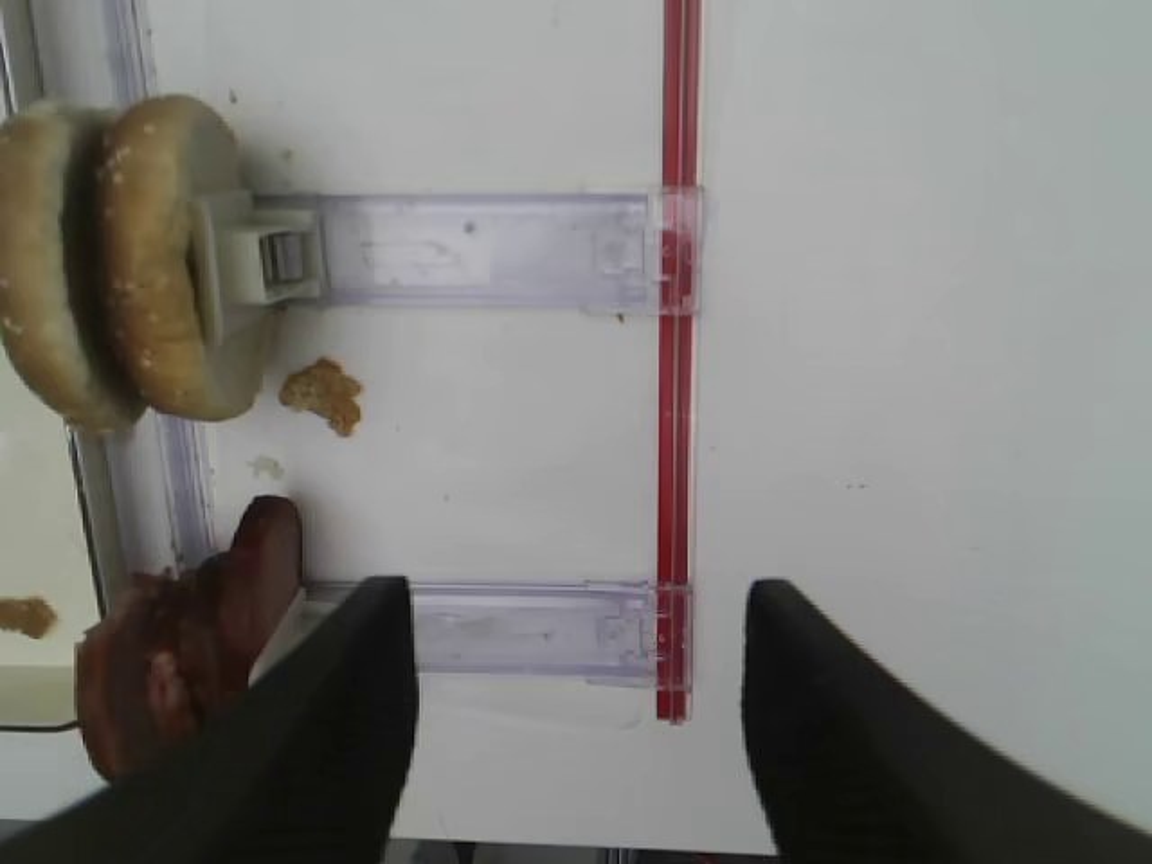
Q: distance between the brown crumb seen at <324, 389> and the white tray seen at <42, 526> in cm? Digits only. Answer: 11.4
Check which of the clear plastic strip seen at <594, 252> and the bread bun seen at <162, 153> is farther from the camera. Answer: clear plastic strip
